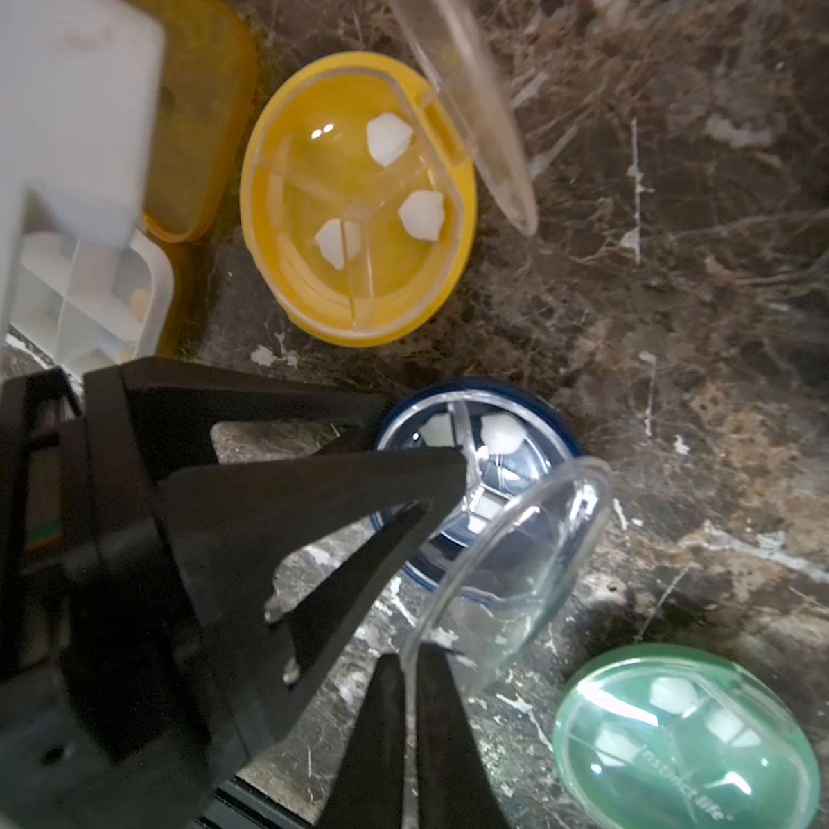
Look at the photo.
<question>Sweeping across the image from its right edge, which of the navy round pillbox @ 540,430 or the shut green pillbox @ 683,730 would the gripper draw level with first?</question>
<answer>the shut green pillbox</answer>
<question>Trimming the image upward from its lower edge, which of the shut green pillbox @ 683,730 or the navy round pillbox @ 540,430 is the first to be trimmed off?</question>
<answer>the shut green pillbox</answer>
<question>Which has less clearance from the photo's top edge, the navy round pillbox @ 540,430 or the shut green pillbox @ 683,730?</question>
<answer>the navy round pillbox</answer>
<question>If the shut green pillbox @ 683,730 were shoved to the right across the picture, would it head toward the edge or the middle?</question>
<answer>the edge</answer>
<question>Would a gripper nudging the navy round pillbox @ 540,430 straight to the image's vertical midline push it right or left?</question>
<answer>left</answer>
